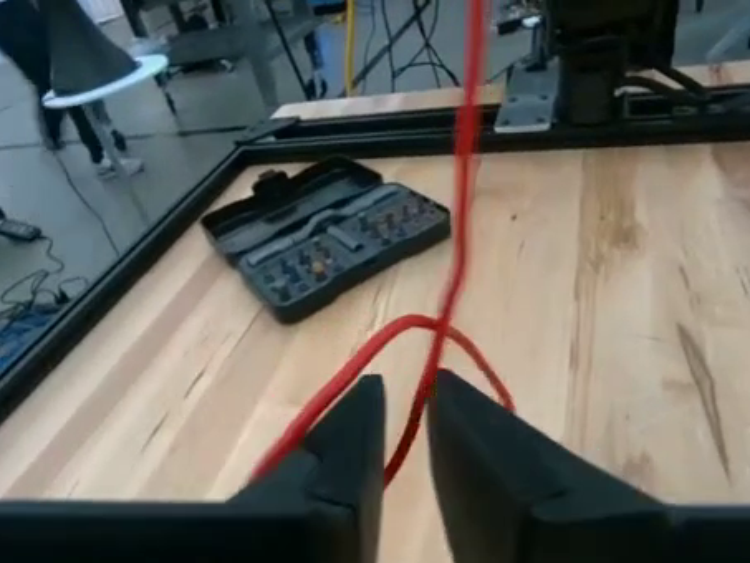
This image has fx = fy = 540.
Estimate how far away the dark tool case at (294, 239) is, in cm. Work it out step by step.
Actual size ≈ 15.1 cm
Edges: (238, 271), (393, 184)
Size in the image = √((393 - 238)² + (271 - 184)²) = 178 px
Depth = focal length · actual size / size in the image = 540 · 15.1 / 178 = 45.8 cm
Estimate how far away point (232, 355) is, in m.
0.37
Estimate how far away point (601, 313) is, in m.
0.33
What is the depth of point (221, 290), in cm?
43.4
